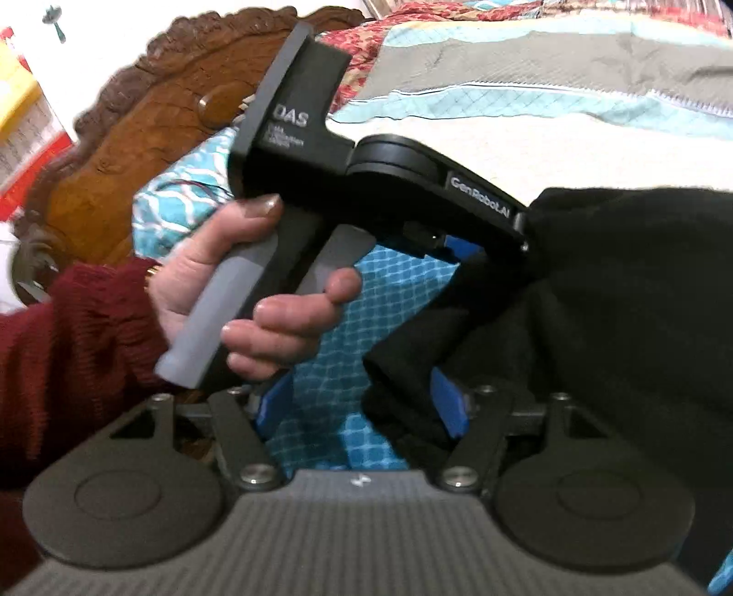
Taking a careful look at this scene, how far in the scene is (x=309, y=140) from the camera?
114 mm

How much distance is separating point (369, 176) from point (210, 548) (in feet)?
0.365

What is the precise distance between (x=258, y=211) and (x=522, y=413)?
0.122 metres

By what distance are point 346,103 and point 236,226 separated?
803mm

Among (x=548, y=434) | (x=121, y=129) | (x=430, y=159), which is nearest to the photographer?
(x=548, y=434)

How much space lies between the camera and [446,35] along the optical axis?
0.660 meters

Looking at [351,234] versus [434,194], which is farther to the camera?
[351,234]

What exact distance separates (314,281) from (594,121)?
1.550 ft

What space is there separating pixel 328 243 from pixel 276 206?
31 mm

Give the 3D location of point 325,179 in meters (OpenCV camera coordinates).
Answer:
(-0.012, -0.042, 0.122)

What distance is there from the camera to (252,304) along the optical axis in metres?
0.153

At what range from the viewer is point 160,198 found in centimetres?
76.5

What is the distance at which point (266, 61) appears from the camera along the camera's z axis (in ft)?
3.226

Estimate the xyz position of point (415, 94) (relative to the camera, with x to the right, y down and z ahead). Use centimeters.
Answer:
(11.8, -41.6, 62.0)

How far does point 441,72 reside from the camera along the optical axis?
1.969ft

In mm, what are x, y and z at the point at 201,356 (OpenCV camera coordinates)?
(-75, 30, 150)

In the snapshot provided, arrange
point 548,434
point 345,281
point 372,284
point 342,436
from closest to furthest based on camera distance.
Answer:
point 548,434
point 345,281
point 342,436
point 372,284

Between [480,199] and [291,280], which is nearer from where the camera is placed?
[480,199]

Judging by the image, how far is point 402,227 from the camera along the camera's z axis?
14.6 cm

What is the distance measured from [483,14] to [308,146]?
3.892 feet

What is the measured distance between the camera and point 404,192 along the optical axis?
115 millimetres

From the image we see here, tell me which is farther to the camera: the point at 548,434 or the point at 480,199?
the point at 480,199

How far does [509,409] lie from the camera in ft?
0.266
